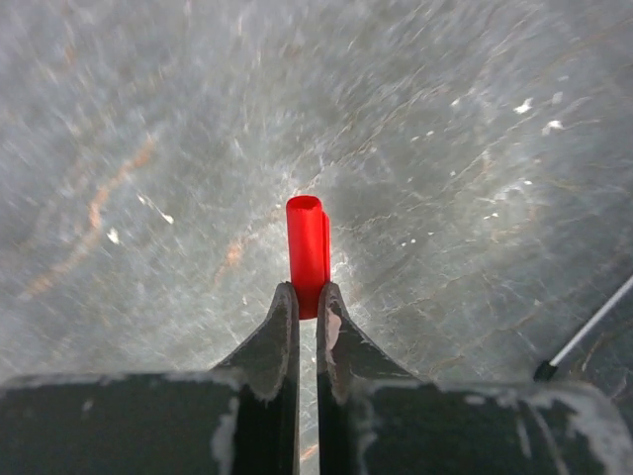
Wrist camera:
The range from the camera to pixel (586, 350) is 32.0 cm.
Measured in 3D, the distance from pixel (586, 350) to pixel (34, 333) is 44.1 cm.
Checking pixel (587, 146) against pixel (224, 327), the one with less depth is pixel (587, 146).
The range from the camera to pixel (148, 345) is 34.7 cm.
Measured from the camera, pixel (526, 203) is 30.3 cm away.
Measured from the camera, pixel (72, 369) is 35.7 cm away.
Pixel (34, 333) has a depth from the camera of 35.3 cm.
